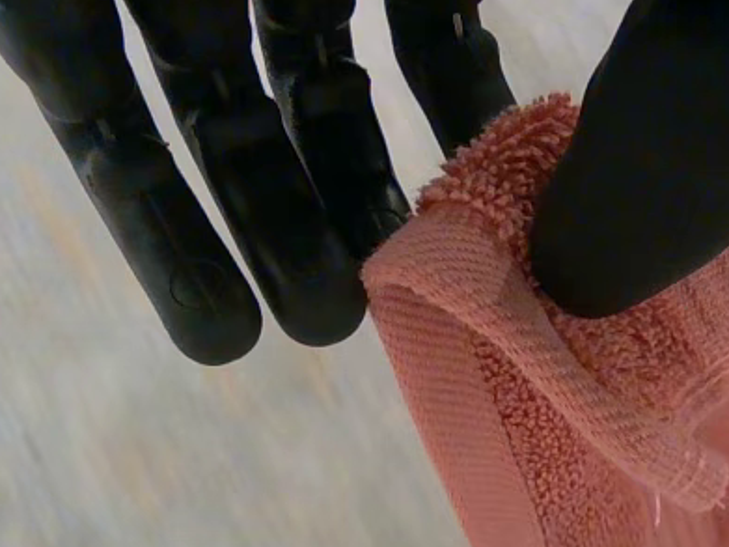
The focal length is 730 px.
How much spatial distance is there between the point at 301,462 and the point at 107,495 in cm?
13.8

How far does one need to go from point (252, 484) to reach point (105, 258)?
0.20 metres

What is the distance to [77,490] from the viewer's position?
513mm

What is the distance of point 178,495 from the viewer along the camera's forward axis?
508 mm

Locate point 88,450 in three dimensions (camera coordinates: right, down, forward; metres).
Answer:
(-0.195, 0.126, 0.520)

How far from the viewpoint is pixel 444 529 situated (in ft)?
1.61

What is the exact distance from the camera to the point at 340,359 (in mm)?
530

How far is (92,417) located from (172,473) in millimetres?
71

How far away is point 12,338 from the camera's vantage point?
54.6 cm

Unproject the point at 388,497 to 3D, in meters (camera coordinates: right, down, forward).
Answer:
(0.017, 0.157, 0.501)

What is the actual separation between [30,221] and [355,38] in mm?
287

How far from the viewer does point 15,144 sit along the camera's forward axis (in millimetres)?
589

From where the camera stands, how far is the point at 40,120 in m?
0.59

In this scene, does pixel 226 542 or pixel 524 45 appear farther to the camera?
pixel 524 45

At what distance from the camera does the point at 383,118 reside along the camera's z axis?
1.917 feet
